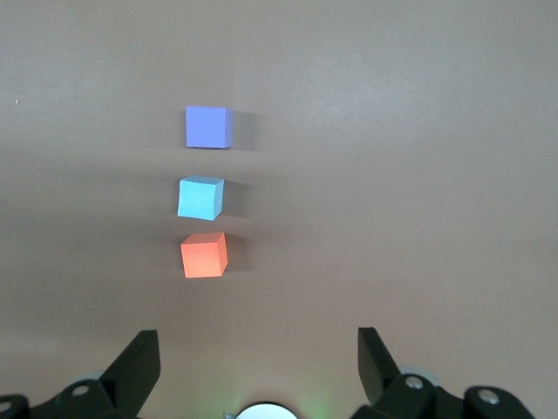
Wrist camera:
> Distance between end-effector fingertips and the orange block at x=204, y=250?
41.2 centimetres.
> After going 30 centimetres forward, am I still short of the blue block at x=207, y=124? Yes or no?
Yes.
> The blue block at x=207, y=124 is on the left or the right of the end effector?
Left.
